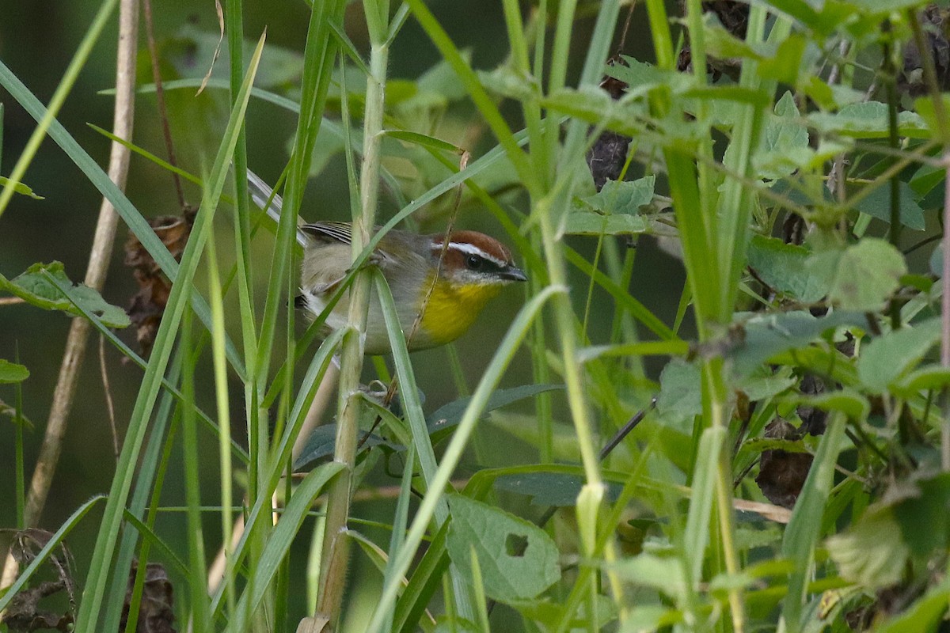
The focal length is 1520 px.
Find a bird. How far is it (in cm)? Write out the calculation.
Pixel: (404, 272)
Endpoints: (253, 202), (526, 280)
Apparent size = √((526 − 253)² + (280 − 202)²) = 284 px
Real size ≈ 12.0 cm
Distance = focal length × real size / apparent size = 1520 × 12.0 / 284 = 64.2 cm
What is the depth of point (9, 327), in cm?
87.5
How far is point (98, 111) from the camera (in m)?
0.842
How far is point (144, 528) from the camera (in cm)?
34.6
